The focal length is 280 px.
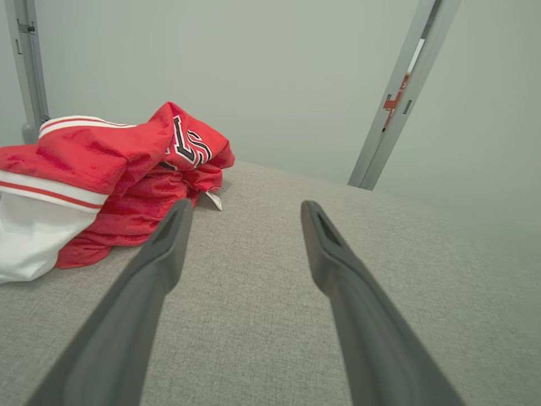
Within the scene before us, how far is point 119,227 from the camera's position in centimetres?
23.5

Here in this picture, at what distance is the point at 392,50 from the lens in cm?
64.2

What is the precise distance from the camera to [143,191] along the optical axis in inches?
9.87

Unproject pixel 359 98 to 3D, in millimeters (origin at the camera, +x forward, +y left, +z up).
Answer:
(696, -216, 257)

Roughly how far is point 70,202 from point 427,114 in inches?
30.27

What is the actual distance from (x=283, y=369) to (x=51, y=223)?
20.9 cm

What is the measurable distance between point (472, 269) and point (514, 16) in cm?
59.4

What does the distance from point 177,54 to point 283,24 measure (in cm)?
27.2

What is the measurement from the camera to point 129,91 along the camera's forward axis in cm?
72.2

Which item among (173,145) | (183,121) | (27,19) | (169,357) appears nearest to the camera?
(169,357)

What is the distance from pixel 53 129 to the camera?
0.691 ft

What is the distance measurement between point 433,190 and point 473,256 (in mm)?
476

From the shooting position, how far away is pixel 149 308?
6.7 centimetres

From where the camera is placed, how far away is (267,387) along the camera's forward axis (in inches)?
7.49

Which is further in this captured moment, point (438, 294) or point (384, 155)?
point (384, 155)

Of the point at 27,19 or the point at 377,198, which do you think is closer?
the point at 377,198

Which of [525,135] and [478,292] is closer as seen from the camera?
[478,292]

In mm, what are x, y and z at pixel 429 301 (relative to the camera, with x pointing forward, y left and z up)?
(286, -153, -95)

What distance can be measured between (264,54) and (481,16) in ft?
1.520

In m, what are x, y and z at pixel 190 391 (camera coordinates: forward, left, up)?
(0.176, 0.052, -0.123)

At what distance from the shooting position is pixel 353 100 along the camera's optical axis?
0.700m

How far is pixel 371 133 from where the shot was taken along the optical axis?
740mm

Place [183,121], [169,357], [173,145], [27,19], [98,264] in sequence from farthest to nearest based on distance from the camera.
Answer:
[27,19] → [183,121] → [173,145] → [98,264] → [169,357]
